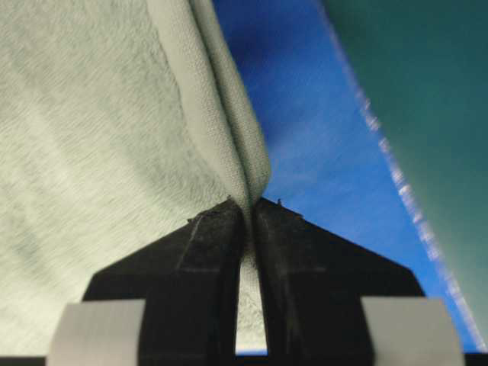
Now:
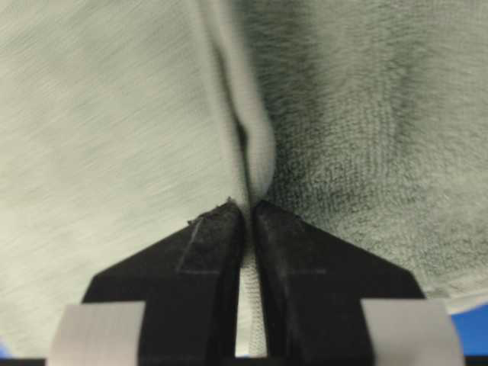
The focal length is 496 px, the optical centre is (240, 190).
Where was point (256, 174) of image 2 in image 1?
moved
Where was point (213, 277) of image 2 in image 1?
on the gripper
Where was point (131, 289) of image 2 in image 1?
on the gripper
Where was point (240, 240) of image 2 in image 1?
on the gripper
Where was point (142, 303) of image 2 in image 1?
on the gripper
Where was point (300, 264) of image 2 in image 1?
on the gripper
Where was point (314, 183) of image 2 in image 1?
out of view
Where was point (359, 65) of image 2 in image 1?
out of view
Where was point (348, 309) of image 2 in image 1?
on the gripper
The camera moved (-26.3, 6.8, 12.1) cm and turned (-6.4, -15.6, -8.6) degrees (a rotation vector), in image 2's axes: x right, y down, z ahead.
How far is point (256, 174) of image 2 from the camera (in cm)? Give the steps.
Match in image 1: it moved, so can't triangulate
Estimated depth ≈ 14.4 cm
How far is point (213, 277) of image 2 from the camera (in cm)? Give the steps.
Match in image 1: it moves with the camera, so can't triangulate
Estimated depth ≈ 8.9 cm
